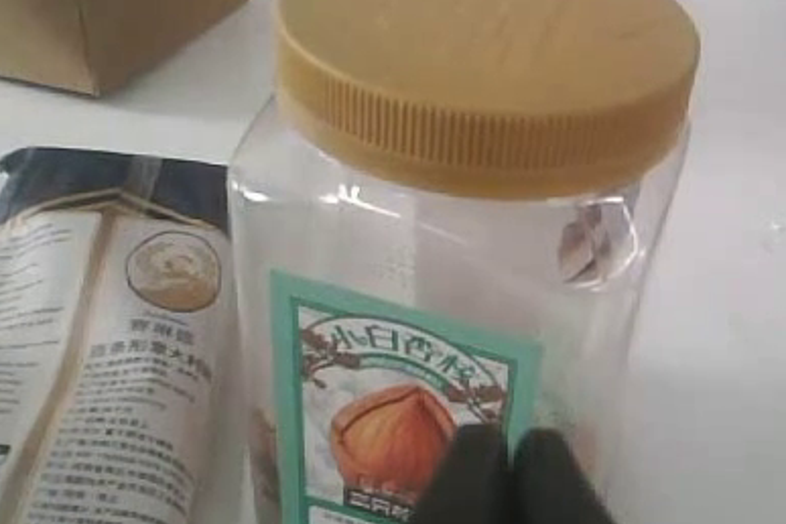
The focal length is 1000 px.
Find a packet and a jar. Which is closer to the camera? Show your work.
Packet: pixel (70, 423), depth ≈ 27.9 cm
Jar: pixel (476, 198), depth ≈ 18.1 cm
Compare the depths: 18.1 < 27.9
Closer to the camera: jar
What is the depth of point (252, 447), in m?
0.257
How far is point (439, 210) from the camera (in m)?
0.187
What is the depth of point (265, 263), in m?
0.208
